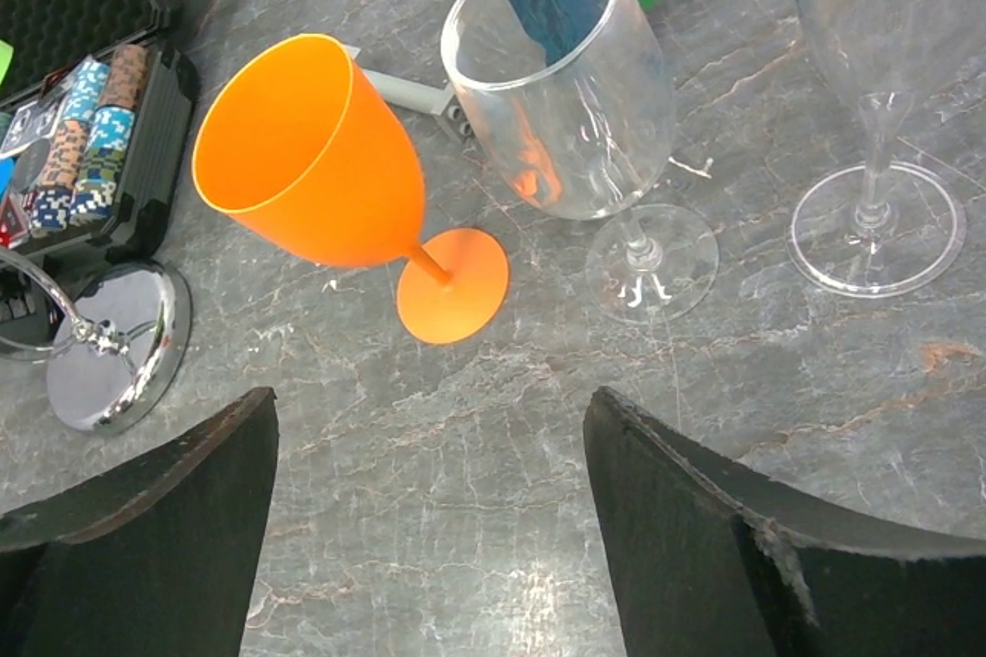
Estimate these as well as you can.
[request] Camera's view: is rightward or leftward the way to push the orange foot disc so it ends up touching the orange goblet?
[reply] Leftward
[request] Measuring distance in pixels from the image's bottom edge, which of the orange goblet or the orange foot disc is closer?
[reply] The orange foot disc
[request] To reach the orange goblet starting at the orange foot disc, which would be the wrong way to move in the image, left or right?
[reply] Right
